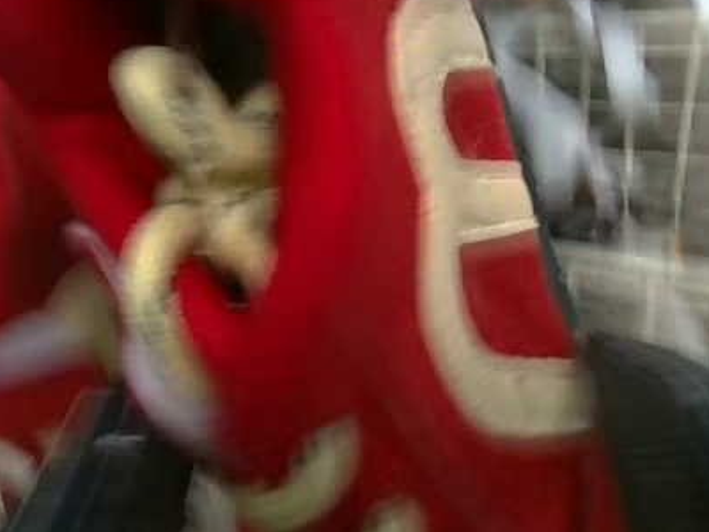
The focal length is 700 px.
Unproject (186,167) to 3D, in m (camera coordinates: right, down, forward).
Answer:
(-0.018, -0.010, 0.073)

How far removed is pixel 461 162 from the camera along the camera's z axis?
0.09 metres

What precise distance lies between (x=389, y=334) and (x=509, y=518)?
1.38 inches

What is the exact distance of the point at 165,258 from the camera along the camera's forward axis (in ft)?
0.22

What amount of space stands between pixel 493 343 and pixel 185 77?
0.05 meters

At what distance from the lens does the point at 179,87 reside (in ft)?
0.24

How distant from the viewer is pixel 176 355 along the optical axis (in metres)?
0.07

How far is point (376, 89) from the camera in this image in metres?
0.07

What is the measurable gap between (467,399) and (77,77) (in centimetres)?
5.8

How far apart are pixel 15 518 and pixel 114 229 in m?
0.03

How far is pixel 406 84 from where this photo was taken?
0.260 feet

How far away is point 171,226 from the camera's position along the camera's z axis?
7.0cm

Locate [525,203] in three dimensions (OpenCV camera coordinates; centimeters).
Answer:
(2.4, -0.9, 9.9)

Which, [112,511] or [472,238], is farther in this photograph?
[472,238]

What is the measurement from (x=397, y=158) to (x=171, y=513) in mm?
45

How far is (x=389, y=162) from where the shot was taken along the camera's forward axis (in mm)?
73

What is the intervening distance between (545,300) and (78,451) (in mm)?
63

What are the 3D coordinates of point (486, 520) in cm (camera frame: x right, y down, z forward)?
(1.7, 3.3, 8.8)

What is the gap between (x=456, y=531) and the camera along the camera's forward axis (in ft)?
0.28
